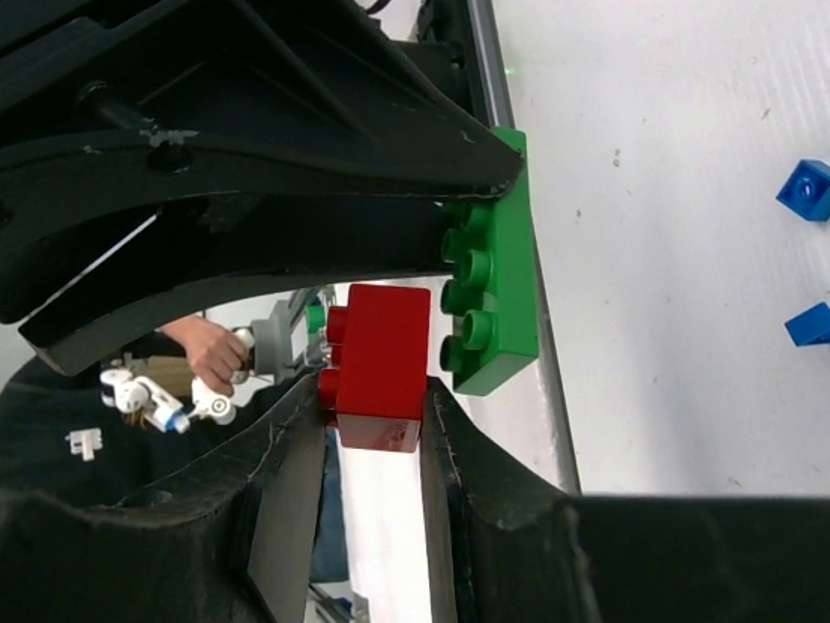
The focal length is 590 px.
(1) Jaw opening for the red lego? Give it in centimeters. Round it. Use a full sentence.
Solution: The red lego is roughly 2 centimetres across.
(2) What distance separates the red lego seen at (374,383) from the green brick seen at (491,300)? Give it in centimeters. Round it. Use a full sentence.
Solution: The distance of the red lego seen at (374,383) from the green brick seen at (491,300) is about 3 centimetres.
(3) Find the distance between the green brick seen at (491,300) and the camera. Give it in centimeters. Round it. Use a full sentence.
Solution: Looking through the camera, the green brick seen at (491,300) is about 13 centimetres away.
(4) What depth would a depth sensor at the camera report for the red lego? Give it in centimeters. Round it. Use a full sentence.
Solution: From the viewpoint of this photo, the red lego is 13 centimetres away.
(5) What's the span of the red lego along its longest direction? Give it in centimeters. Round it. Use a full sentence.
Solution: The maximum extent of the red lego is roughly 4 centimetres.
